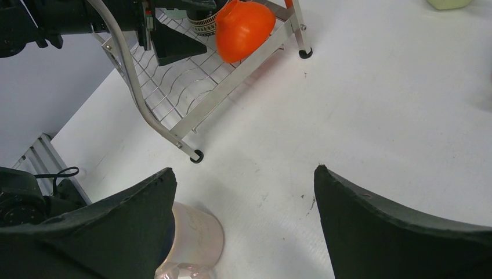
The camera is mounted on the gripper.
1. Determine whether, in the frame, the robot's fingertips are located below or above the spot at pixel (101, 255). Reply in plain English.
In the frame, the robot's fingertips are above the spot at pixel (101, 255).
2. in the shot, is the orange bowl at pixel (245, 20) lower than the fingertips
No.
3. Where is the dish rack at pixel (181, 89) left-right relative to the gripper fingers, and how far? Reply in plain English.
That's 11.5 cm left.
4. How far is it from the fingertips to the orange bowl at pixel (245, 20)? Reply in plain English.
Looks like 29.8 cm.
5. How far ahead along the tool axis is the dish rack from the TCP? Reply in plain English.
27.8 cm from the fingertips.
